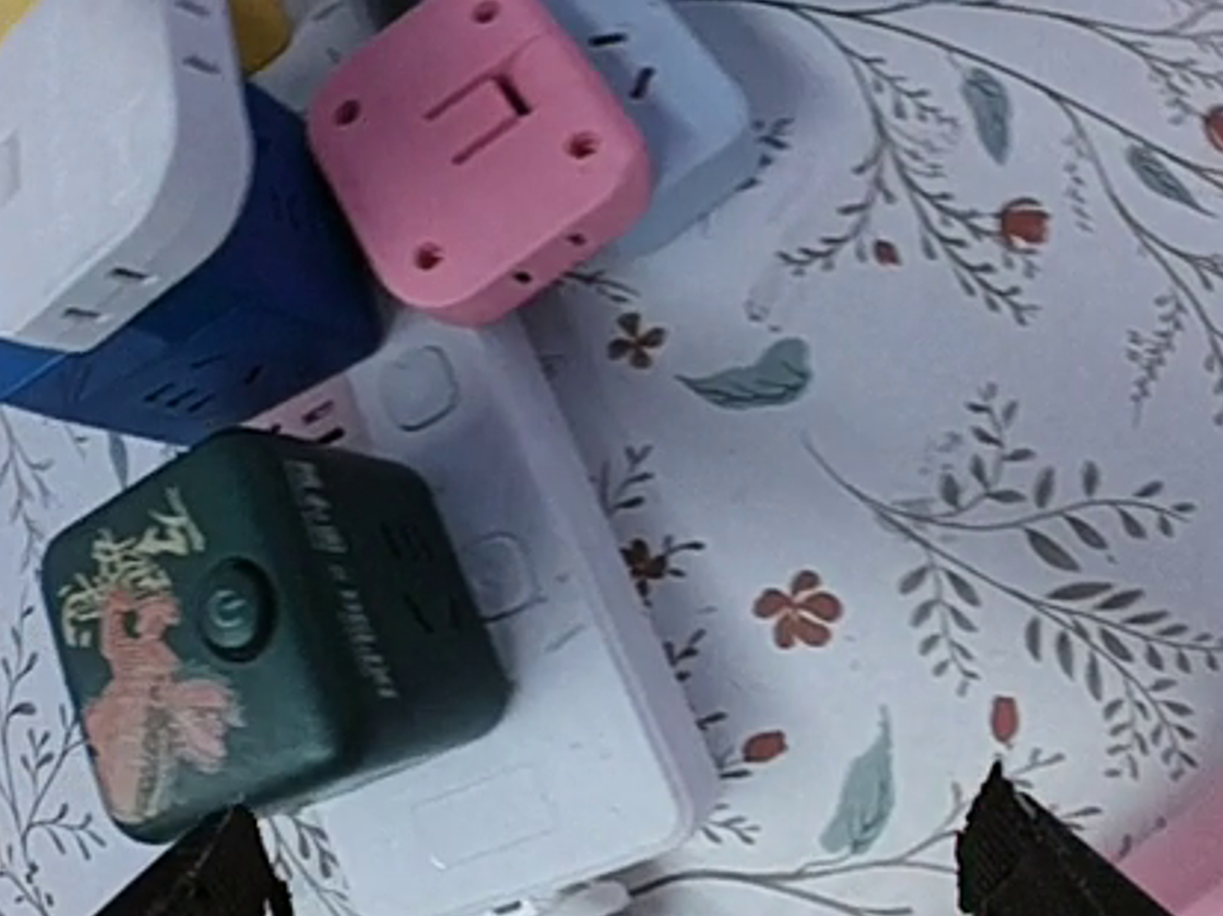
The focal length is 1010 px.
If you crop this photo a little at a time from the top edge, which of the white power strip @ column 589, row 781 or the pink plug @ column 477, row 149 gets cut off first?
The pink plug
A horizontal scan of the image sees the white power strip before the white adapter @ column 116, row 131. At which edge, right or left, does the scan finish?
Left
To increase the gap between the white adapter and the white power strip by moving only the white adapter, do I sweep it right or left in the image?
Left
